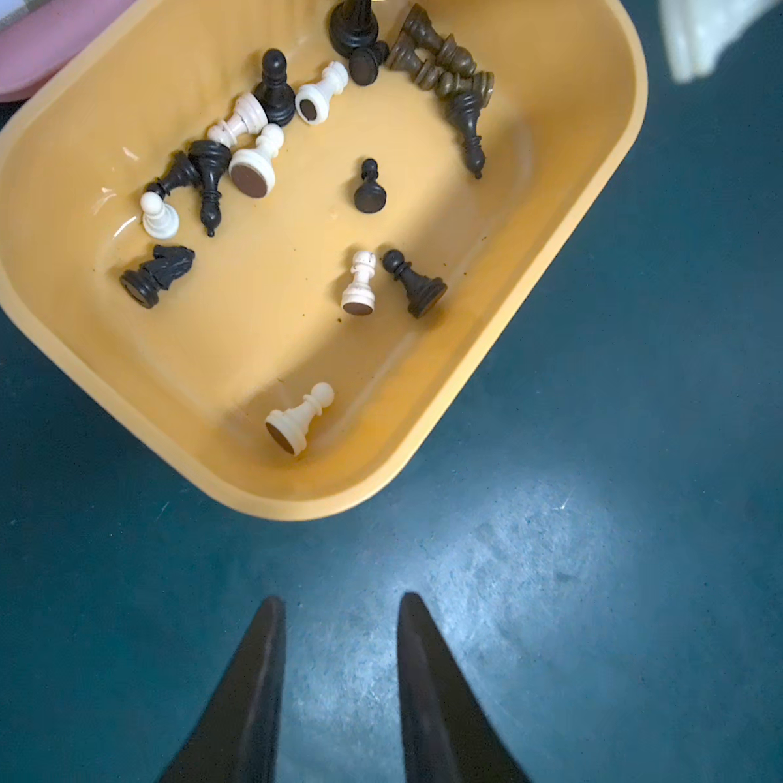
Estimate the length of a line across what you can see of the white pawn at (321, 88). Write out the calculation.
Actual size ≈ 3.1 cm
Opposite edges: (303, 119), (338, 62)
Size in pixels = √((338 − 303)² + (119 − 62)²) = 67 px
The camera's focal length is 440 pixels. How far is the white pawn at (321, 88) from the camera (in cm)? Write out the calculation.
Distance from the camera = focal length × actual size / size in pixels = 440 × 3.1 / 67 = 20.4 cm
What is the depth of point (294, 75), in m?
0.220
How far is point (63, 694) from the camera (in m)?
0.179
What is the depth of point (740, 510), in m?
0.233
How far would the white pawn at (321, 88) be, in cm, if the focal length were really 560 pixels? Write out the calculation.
Distance from the camera = focal length × actual size / size in pixels = 560 × 3.1 / 67 = 25.9 cm
